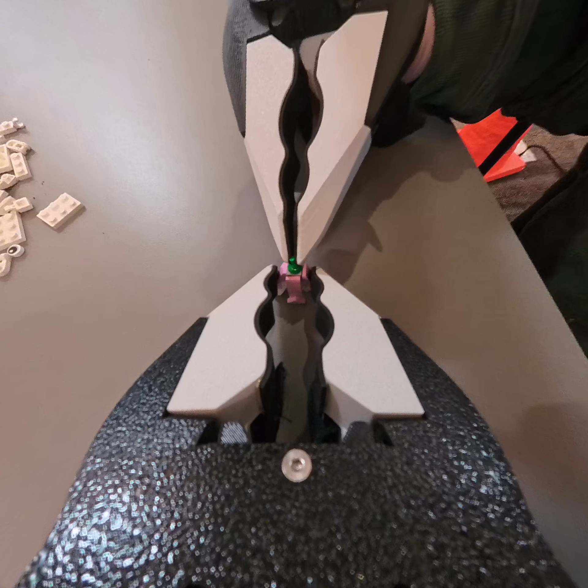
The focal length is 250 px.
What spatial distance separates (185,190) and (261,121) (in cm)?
9.3

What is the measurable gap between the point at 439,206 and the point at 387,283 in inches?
3.05

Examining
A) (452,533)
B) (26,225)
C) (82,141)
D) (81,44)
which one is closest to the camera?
(452,533)

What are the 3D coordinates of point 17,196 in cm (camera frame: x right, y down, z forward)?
(-19.8, -7.0, 17.6)

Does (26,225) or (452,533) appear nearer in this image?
(452,533)

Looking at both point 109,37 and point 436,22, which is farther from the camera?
point 109,37

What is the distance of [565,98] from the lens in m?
0.185

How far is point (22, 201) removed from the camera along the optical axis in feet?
0.560

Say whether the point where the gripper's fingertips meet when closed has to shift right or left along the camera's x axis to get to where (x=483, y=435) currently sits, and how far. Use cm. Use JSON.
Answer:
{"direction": "right", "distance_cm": 4.5}

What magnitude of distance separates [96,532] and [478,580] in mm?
61

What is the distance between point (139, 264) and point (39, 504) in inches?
5.09

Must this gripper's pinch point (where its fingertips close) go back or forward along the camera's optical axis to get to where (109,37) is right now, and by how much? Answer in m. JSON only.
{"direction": "forward", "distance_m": 0.090}

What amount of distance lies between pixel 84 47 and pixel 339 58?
0.291 m

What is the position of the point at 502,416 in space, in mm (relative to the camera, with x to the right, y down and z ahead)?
(114, 67, 135)

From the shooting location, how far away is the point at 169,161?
0.192 metres

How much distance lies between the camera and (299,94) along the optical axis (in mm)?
116

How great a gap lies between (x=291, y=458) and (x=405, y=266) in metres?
0.147

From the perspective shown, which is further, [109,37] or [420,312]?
[109,37]

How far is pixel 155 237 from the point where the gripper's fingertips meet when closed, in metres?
0.100

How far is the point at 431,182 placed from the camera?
0.190m

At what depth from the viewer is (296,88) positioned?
113mm

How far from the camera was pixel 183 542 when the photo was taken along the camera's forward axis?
4.0 centimetres

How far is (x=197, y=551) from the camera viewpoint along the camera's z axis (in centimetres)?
4.0

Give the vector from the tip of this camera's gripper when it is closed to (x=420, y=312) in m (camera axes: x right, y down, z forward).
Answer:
(0.079, 0.027, 0.003)

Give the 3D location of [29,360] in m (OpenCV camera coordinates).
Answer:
(-0.150, 0.038, 0.140)

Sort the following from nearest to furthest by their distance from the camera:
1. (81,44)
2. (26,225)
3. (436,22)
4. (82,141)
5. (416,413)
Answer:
(416,413) < (436,22) < (26,225) < (82,141) < (81,44)

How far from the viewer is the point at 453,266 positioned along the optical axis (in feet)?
0.544
